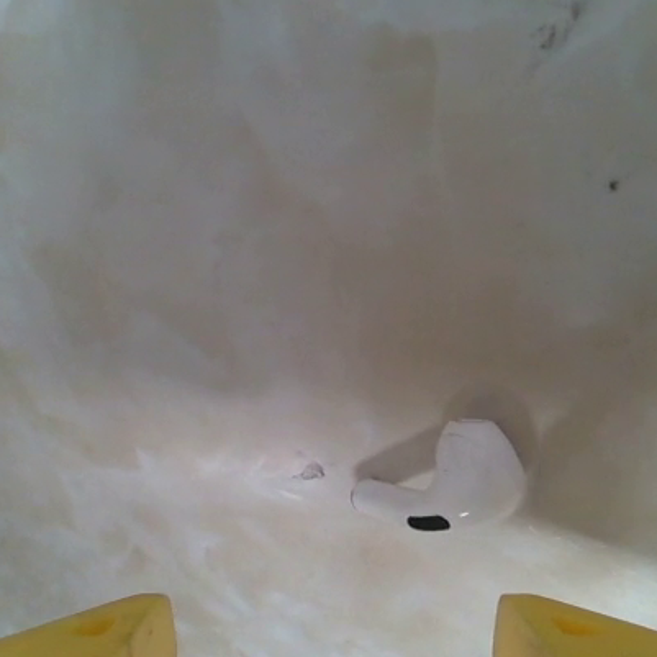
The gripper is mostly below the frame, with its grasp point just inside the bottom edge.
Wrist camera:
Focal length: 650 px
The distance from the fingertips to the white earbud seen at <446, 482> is 31 millimetres.
